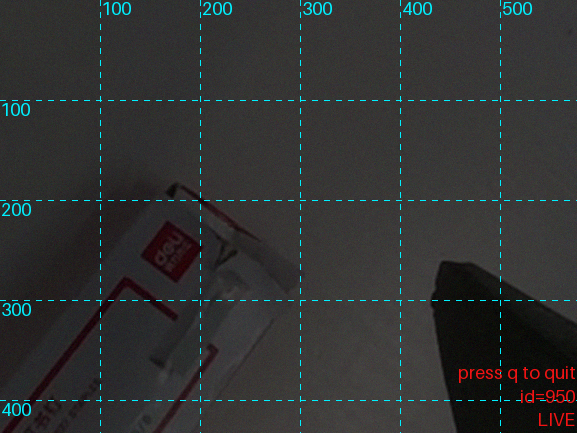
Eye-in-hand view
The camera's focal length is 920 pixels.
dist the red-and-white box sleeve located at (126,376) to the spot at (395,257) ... 79mm
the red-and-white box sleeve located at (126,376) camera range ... 188mm
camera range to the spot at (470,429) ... 138mm
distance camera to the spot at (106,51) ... 209mm
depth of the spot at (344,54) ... 234mm
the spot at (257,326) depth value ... 201mm
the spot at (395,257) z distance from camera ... 234mm
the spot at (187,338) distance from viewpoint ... 194mm
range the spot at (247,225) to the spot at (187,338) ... 36mm
